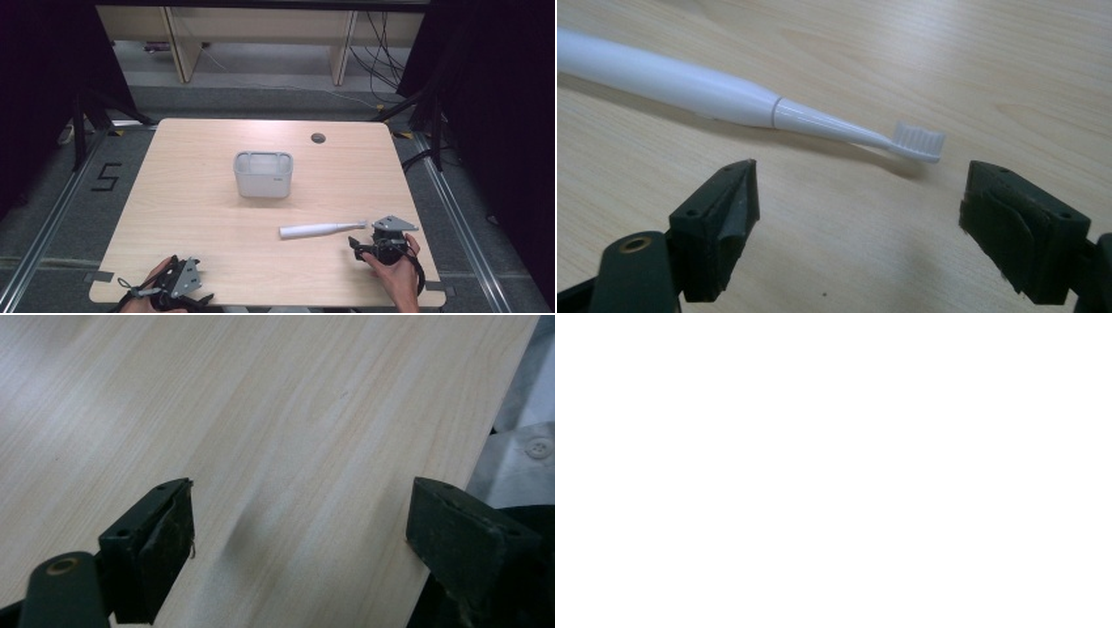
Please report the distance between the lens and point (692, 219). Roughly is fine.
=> 0.06 metres
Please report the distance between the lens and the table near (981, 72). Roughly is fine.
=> 0.18 metres
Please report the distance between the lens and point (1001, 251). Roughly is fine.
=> 0.08 metres
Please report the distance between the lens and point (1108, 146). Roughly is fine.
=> 0.15 metres
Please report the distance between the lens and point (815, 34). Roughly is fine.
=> 0.20 metres
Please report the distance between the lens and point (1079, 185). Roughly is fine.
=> 0.14 metres
